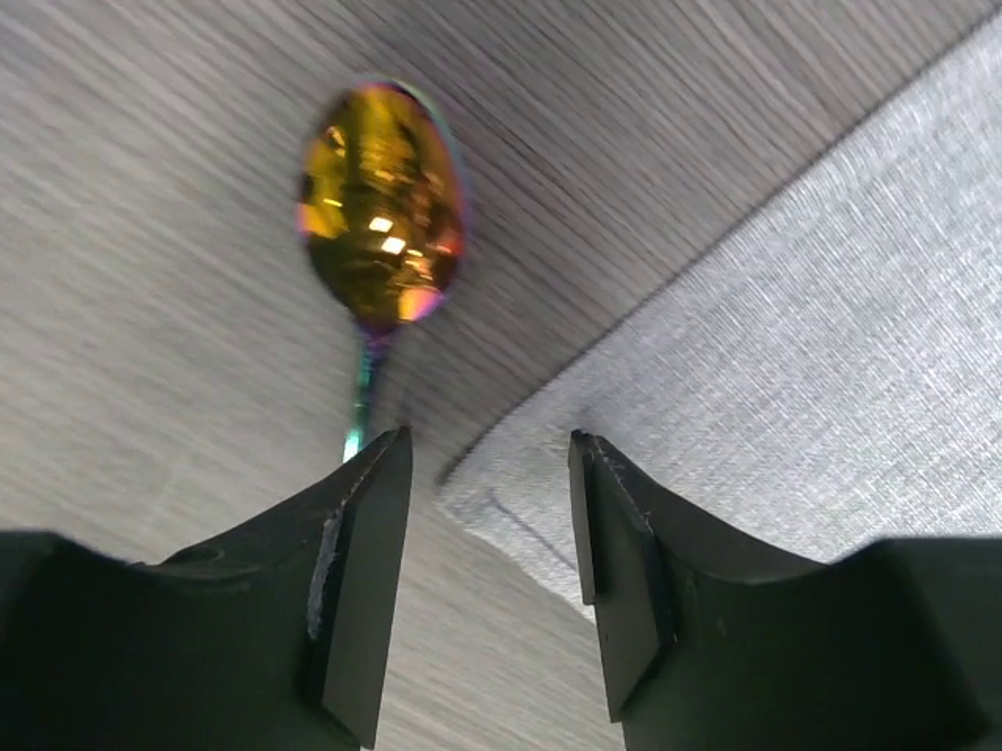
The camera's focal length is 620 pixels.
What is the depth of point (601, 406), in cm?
14.9
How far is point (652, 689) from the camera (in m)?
0.08
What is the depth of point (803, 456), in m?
0.16
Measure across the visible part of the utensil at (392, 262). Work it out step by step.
True size ~ 2.9 cm
Edge pixels: (318, 277), (464, 248)
Size in pixels = sqrt((464 - 318)**2 + (277 - 248)**2) = 149 px
